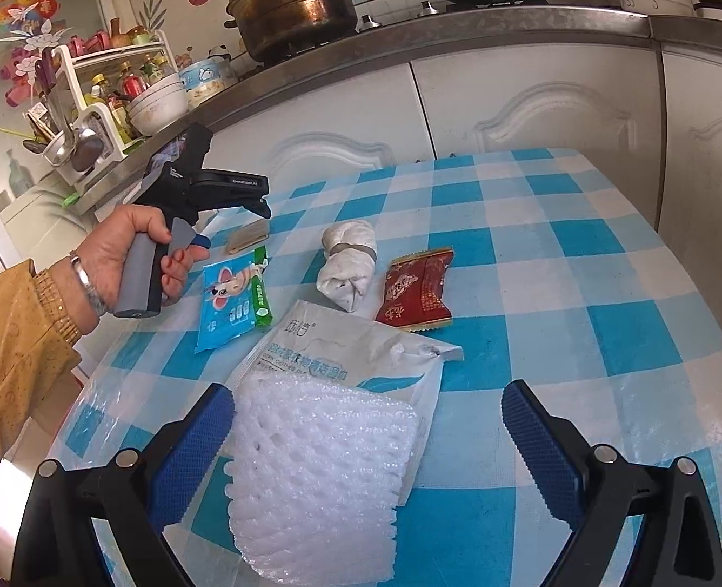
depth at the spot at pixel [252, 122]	18.3 inches
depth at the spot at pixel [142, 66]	23.2 inches
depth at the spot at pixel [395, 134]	17.8 inches
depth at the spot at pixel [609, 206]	9.9 inches
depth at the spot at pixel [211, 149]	19.8 inches
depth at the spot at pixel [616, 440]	4.5 inches
